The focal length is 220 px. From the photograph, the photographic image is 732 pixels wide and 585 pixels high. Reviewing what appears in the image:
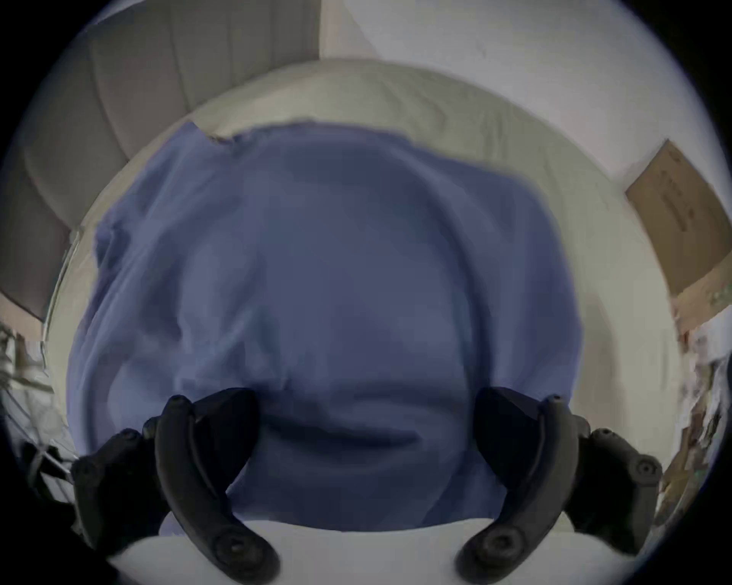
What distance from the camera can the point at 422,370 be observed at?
3.22 inches

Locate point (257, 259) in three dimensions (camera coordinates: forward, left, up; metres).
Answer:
(0.095, 0.053, 0.016)

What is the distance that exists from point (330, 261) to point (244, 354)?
57mm

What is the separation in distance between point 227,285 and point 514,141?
352 mm

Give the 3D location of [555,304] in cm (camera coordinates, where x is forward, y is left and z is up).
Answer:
(9.6, -11.2, -0.6)

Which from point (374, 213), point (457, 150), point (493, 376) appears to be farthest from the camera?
point (457, 150)

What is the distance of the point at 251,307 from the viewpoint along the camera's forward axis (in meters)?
0.089

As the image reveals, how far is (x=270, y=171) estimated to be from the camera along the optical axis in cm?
11.6

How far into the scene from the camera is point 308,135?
0.137m

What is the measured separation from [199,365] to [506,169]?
0.276 m

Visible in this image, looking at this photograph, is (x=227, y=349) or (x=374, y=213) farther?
(x=374, y=213)

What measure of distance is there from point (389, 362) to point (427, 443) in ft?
0.130

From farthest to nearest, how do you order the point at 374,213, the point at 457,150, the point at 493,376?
the point at 457,150 > the point at 374,213 > the point at 493,376

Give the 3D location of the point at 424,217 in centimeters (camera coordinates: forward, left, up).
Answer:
(10.7, -3.1, 4.0)

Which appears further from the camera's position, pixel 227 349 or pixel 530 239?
pixel 530 239

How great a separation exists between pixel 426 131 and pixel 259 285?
0.198 metres

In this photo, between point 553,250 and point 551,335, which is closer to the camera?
point 551,335

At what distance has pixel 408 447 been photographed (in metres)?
0.074

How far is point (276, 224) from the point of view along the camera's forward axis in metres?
0.101

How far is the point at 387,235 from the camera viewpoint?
10.3 centimetres

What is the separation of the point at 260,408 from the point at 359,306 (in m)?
0.065

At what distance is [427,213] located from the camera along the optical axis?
0.355ft

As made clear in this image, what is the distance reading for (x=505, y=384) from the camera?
80 millimetres
